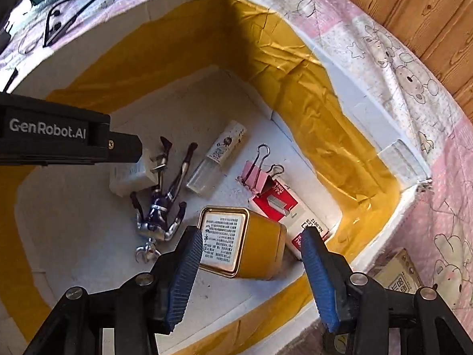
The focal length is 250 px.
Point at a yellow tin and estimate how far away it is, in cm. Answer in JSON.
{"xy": [251, 245], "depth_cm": 15.8}
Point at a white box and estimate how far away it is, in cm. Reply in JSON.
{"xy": [63, 229], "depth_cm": 19.4}
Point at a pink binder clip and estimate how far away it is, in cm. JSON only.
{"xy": [256, 177], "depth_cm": 21.3}
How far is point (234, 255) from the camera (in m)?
0.153
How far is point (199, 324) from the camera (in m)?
0.184
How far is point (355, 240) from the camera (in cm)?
15.0
